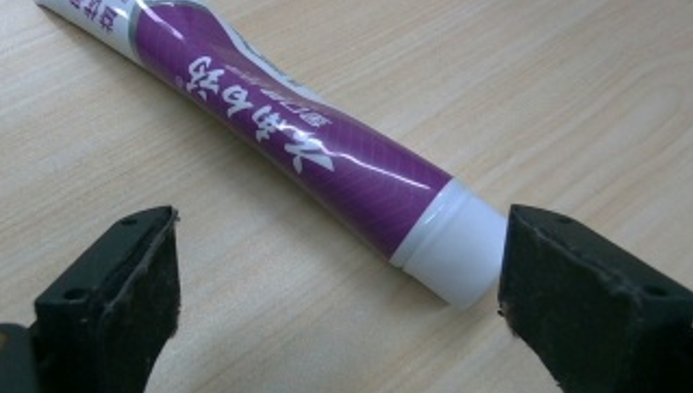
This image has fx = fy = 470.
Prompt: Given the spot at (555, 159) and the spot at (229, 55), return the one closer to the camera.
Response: the spot at (229, 55)

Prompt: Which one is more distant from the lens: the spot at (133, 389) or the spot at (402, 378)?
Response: the spot at (402, 378)

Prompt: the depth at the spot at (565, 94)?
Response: 19.0 cm

